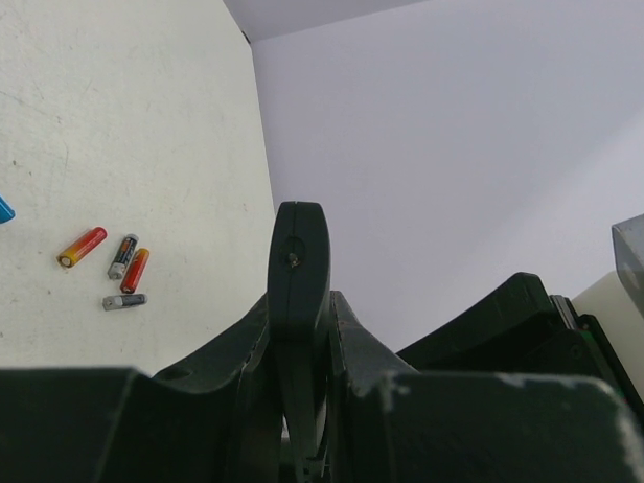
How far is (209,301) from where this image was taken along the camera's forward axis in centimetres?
47.2

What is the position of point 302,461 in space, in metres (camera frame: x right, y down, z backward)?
(-0.007, 0.085, -0.157)

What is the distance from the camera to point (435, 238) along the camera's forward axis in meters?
0.815

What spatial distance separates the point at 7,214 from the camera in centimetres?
22.0

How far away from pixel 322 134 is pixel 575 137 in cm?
49.3

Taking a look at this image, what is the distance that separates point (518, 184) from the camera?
2.608ft

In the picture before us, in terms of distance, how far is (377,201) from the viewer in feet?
2.761

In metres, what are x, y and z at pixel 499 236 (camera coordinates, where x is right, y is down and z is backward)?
(0.343, -0.009, -0.793)

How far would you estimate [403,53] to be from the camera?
85.8 centimetres

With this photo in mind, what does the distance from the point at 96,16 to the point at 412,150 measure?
61.6cm

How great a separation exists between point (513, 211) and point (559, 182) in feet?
0.330

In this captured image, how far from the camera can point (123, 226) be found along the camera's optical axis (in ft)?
1.106

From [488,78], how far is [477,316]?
0.778 metres

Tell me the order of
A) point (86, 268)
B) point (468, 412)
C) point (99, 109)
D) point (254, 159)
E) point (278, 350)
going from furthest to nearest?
point (254, 159) > point (99, 109) > point (86, 268) > point (278, 350) > point (468, 412)

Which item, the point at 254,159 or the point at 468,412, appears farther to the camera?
the point at 254,159

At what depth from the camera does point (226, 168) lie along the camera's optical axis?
605mm

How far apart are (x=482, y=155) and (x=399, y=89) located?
0.216 meters

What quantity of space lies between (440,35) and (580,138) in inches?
13.56

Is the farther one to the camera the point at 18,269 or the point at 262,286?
the point at 262,286

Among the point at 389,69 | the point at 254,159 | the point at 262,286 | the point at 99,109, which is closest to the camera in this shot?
the point at 99,109

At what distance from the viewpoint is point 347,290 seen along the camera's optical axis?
0.837 m

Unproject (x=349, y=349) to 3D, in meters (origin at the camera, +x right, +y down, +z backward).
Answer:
(0.006, 0.023, -0.089)

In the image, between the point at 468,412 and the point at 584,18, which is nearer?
the point at 468,412
